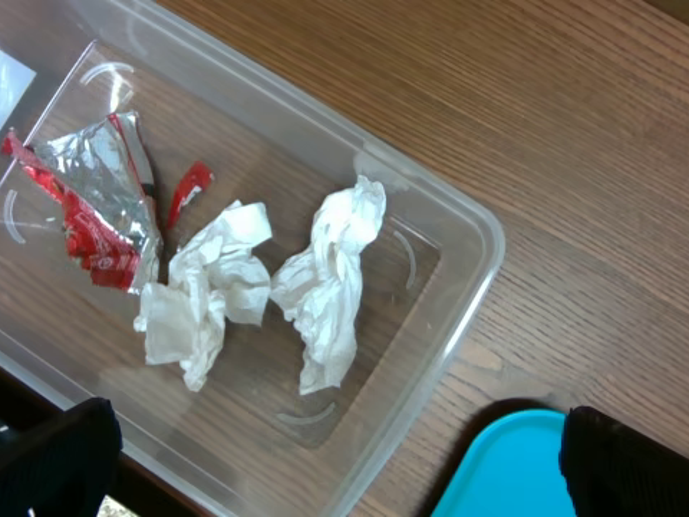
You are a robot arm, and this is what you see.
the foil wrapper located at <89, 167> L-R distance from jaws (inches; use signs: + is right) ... -7
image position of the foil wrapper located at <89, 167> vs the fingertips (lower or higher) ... higher
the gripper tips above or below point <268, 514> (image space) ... above
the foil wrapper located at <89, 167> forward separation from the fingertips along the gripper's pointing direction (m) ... 0.23
